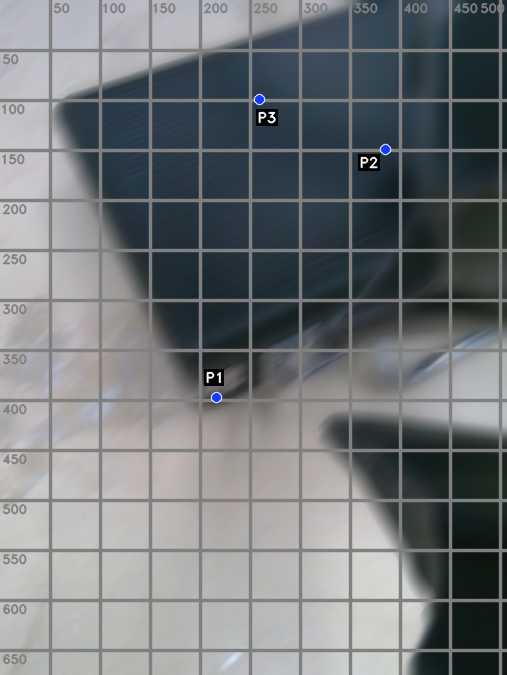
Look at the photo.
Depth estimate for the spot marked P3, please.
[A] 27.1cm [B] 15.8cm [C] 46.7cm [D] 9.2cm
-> A
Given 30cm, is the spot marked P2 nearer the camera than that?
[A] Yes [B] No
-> A
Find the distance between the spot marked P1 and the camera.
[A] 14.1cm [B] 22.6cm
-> B
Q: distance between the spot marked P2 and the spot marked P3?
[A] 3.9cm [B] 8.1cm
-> B
